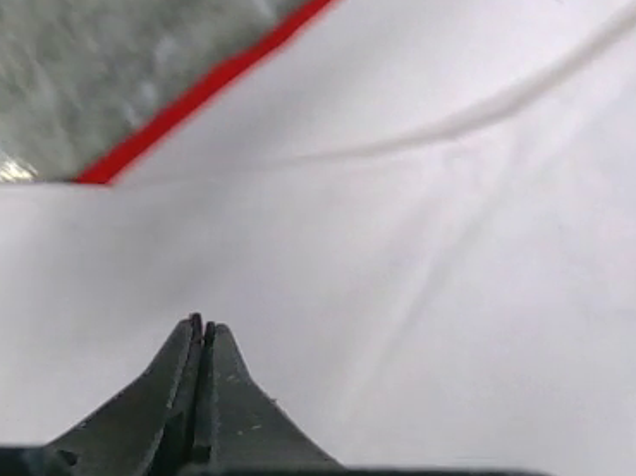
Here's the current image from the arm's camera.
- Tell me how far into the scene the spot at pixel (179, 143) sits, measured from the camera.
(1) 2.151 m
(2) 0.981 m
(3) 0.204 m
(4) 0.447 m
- (3)
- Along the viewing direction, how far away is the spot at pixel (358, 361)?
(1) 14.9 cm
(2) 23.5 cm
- (2)
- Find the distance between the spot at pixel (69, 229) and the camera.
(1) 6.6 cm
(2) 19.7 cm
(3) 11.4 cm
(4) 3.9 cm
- (2)
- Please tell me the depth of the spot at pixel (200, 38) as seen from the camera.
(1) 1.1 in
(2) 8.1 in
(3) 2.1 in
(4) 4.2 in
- (2)
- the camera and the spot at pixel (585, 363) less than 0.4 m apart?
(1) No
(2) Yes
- (2)
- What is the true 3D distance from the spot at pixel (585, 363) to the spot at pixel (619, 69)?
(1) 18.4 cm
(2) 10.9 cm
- (2)
